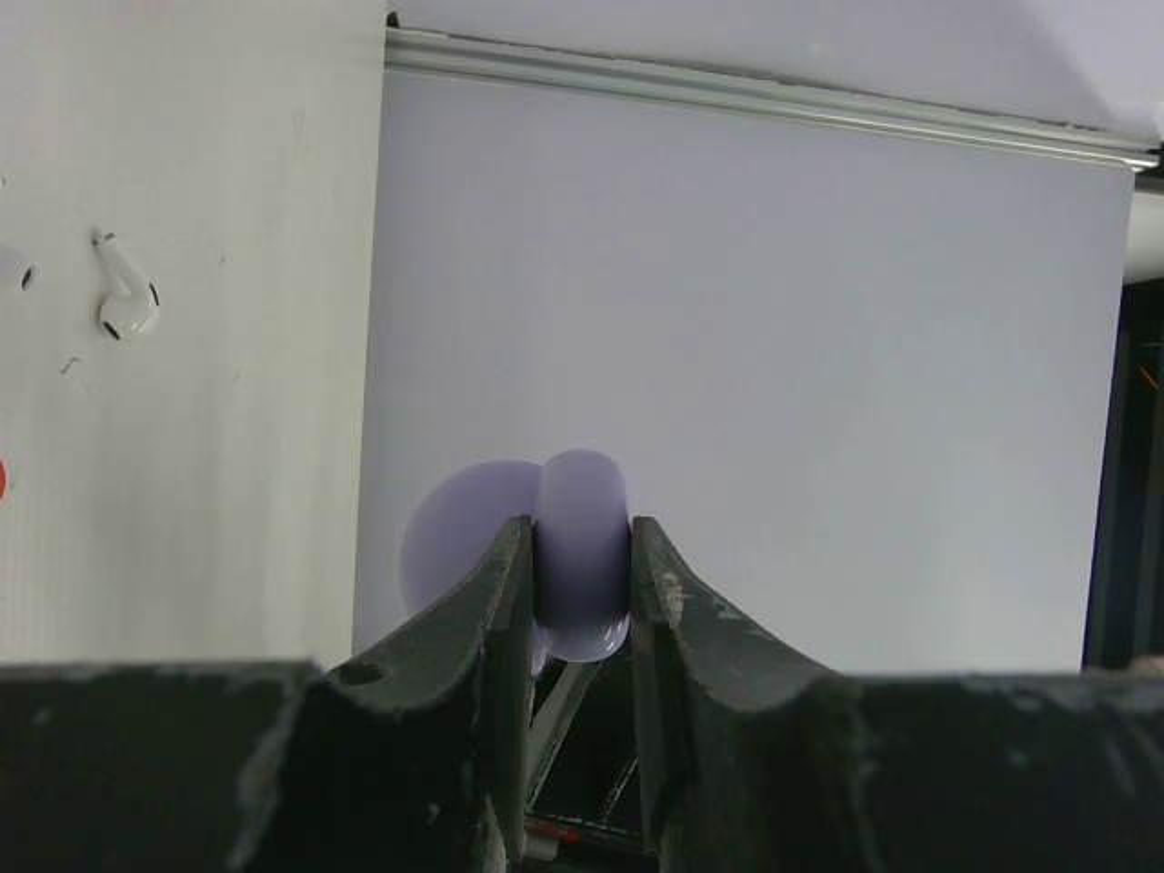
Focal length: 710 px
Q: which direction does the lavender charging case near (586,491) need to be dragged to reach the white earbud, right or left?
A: left
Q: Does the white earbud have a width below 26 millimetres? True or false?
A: True
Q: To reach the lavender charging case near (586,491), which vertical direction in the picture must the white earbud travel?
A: down
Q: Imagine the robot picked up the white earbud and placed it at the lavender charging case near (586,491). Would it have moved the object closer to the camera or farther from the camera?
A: closer
